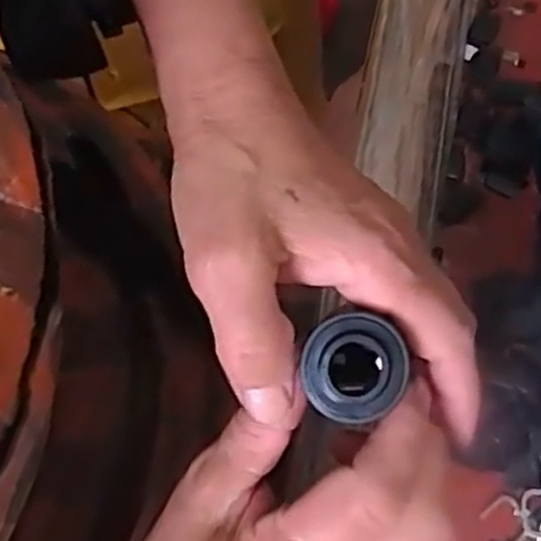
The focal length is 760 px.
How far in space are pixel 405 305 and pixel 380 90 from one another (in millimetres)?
176

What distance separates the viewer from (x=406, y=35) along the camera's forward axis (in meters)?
0.374

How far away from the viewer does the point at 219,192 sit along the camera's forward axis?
0.702 feet

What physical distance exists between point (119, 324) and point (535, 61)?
0.803 ft

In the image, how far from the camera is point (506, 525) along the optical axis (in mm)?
317

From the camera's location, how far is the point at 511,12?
1.280ft

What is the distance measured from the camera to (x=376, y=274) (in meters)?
0.218

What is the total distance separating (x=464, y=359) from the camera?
0.227 m

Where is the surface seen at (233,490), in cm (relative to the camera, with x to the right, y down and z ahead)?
(-0.9, 6.5, 24.5)

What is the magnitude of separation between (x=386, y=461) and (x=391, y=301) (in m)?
0.043

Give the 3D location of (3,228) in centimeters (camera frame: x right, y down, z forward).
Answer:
(-6.4, -1.2, 20.0)

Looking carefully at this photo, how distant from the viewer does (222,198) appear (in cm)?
21.3

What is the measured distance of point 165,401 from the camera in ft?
1.195

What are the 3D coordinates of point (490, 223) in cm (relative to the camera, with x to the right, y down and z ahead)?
(10.7, -2.2, 35.5)

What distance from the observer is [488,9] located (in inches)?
15.53
